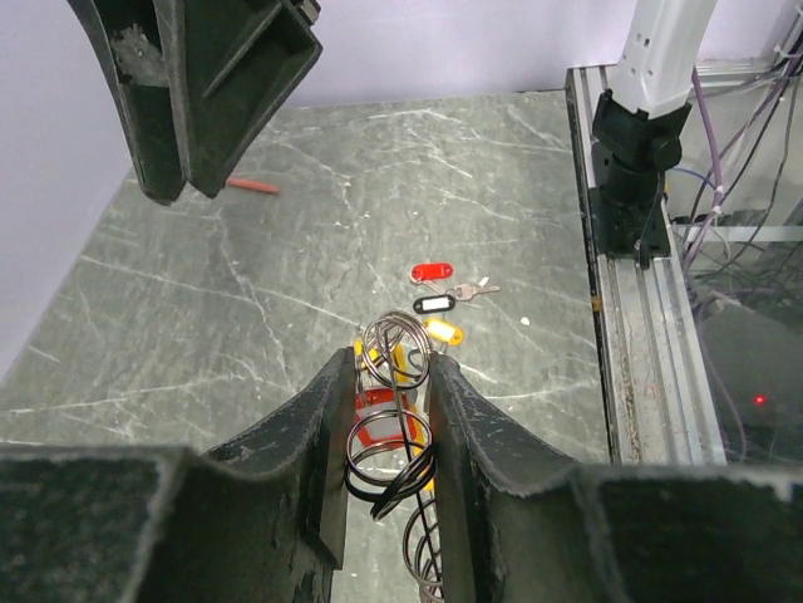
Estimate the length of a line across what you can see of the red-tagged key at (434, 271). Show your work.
True size ≈ 5.0 cm
Edges: (410, 273), (451, 270)
Size in the image = √((451 − 410)² + (273 − 270)²) = 41 px
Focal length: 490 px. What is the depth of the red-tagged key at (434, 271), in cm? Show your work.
Distance from the camera = focal length × true size / size in the image = 490 × 5.0 / 41 = 59.8 cm
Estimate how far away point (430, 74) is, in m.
0.82
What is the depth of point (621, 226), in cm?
57.4
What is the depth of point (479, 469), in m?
0.07
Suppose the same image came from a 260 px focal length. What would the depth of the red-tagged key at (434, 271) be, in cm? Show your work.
Distance from the camera = focal length × true size / size in the image = 260 × 5.0 / 41 = 31.7 cm
